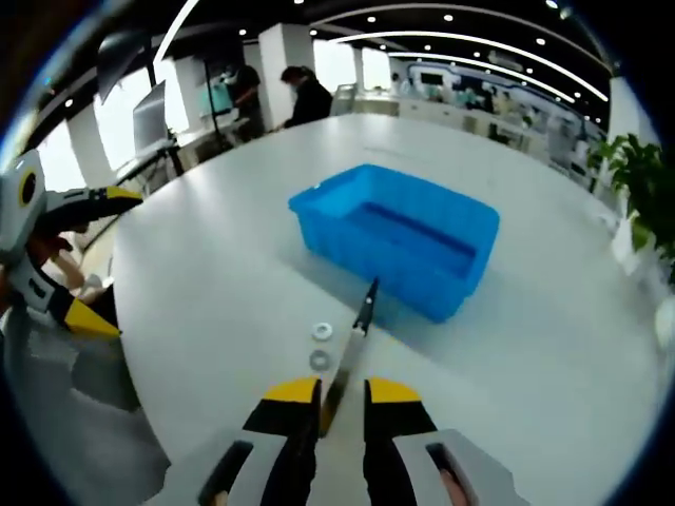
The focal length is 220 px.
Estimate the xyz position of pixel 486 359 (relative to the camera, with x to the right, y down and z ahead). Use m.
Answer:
(0.114, 0.071, 0.137)

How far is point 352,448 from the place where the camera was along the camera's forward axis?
107 millimetres

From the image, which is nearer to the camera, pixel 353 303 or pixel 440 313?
pixel 440 313

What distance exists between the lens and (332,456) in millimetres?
104

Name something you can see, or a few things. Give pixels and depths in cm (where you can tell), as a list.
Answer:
- blue container [396, 237]
- tweezers [354, 334]: 15.0 cm

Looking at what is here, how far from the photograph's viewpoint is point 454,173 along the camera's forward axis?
37.1 cm

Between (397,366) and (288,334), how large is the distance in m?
0.086

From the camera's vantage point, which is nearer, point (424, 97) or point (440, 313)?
point (440, 313)

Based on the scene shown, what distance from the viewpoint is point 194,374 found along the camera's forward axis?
142mm

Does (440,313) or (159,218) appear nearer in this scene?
(440,313)

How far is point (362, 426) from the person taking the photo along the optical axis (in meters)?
0.118

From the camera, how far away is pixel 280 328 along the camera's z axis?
0.567 ft

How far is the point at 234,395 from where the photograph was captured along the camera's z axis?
13.3cm

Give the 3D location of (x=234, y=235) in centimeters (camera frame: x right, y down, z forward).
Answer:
(-13.6, -4.3, 26.7)

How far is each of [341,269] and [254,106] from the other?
2.341 m

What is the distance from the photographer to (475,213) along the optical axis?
19.2 cm

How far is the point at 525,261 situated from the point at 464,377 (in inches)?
6.90

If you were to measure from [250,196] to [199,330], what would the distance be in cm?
24.8
